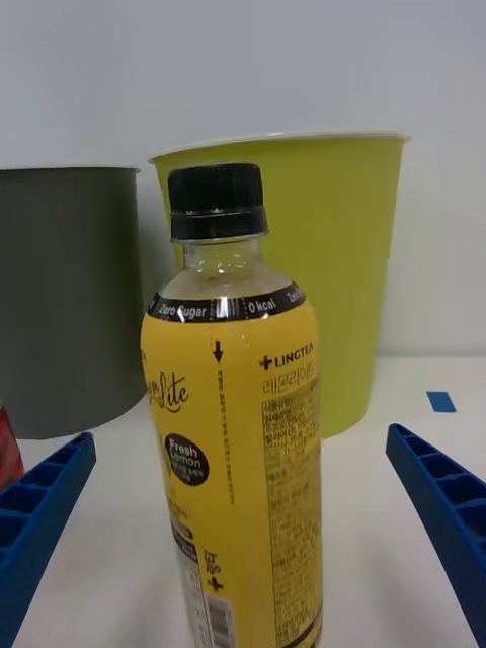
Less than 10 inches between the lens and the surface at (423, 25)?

no

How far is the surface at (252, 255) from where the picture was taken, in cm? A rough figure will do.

12 centimeters

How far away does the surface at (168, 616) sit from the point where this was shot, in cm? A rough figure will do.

20 centimeters

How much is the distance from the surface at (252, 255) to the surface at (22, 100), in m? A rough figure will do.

0.44 meters

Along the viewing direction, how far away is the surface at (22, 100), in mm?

422 millimeters

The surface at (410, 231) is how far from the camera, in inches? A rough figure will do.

16 inches

